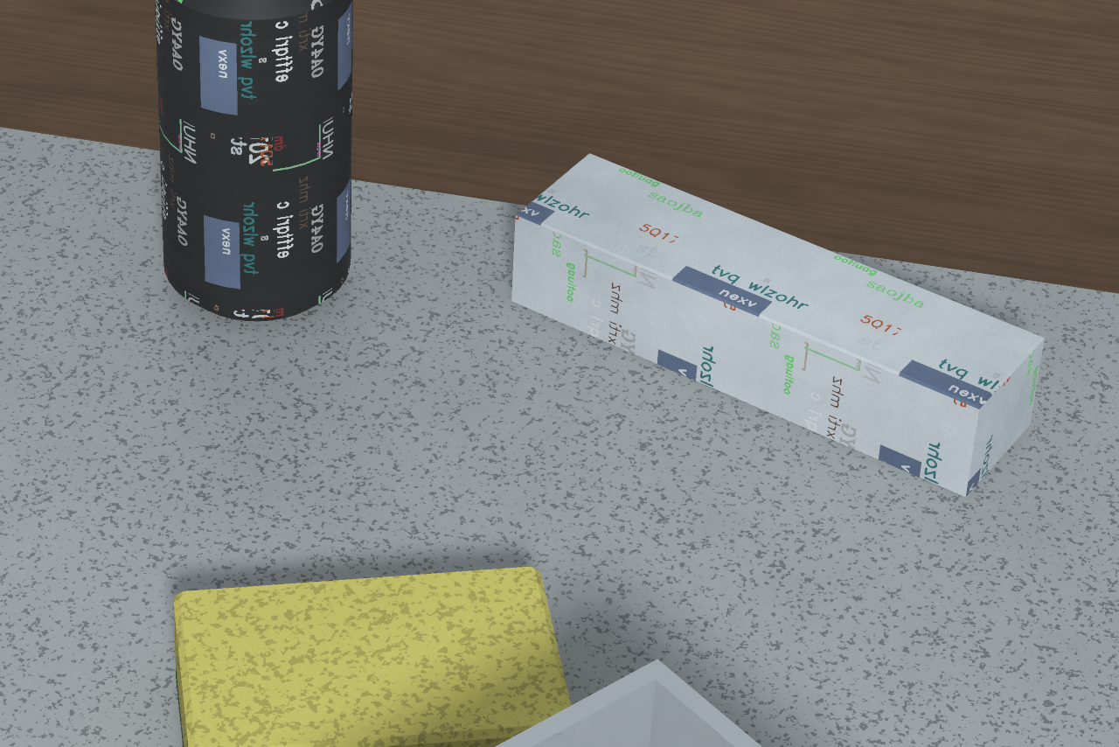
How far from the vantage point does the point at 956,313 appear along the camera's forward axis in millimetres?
1145

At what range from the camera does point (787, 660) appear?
1.063 meters

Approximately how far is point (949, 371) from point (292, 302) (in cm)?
23.0

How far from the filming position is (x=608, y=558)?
43.22 inches

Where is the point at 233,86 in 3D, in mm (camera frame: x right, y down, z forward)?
(-107, -95, 1121)

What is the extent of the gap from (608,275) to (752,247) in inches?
1.98

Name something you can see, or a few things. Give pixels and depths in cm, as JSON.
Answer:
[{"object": "box", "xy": [777, 322], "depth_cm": 113.7}]

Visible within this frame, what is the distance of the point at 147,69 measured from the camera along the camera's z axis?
2.633 meters

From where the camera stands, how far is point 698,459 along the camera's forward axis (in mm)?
1139

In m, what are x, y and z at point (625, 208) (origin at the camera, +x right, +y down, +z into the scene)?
(0.023, -0.057, 1.185)

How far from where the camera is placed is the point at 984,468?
113.5 cm

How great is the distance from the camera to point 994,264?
2481 mm

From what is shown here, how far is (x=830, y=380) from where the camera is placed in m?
1.136

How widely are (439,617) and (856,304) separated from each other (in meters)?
0.209

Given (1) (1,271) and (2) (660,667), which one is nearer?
(2) (660,667)

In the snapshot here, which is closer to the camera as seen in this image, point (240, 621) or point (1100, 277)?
point (240, 621)

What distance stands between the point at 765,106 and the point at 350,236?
4.781 ft

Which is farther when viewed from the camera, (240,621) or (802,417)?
(802,417)
